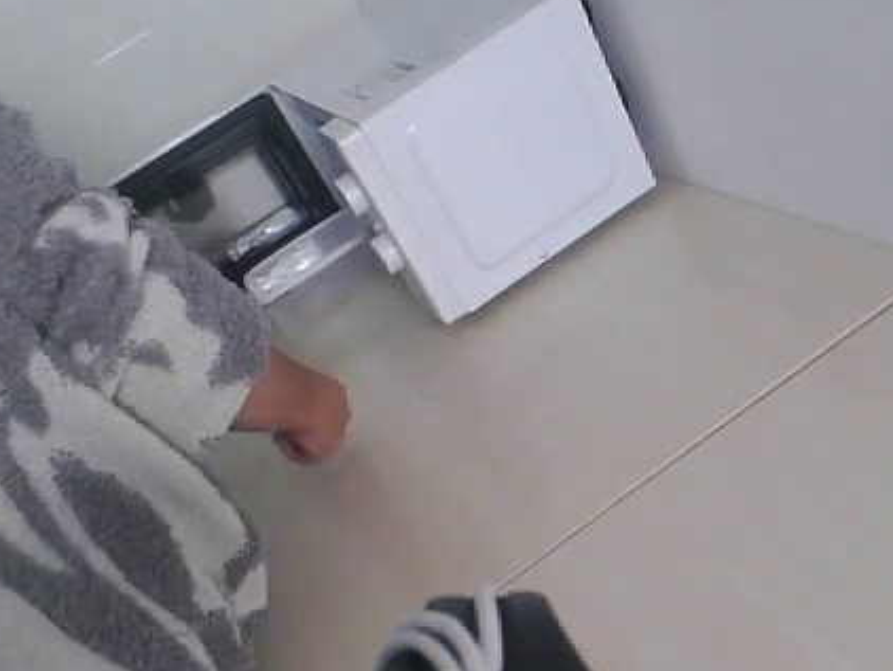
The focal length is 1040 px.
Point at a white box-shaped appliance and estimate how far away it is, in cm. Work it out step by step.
Location: (466, 115)
Edges: (352, 207), (598, 45)
Size in pixels = √((598 − 352)² + (207 − 45)²) = 295 px
True size ≈ 31.8 cm
Distance = focal length × true size / size in pixels = 1040 × 31.8 / 295 = 112.1 cm
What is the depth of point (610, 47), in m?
1.17
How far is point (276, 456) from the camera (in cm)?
117.6
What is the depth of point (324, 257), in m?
1.57
